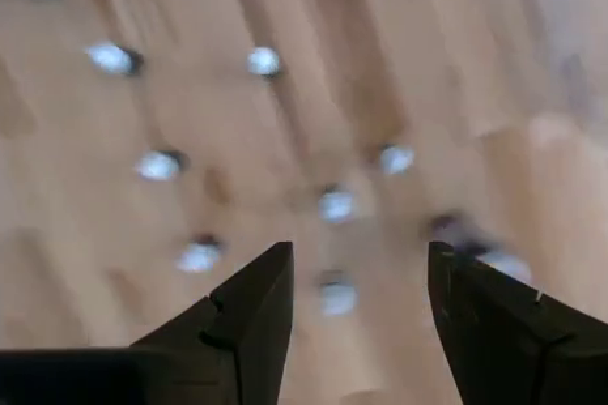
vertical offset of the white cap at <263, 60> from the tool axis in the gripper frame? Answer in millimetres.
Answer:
up 36 mm
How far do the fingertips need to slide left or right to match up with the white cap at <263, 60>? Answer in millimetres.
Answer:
left 48 mm
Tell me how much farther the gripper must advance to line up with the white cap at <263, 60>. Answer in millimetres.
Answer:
around 184 mm
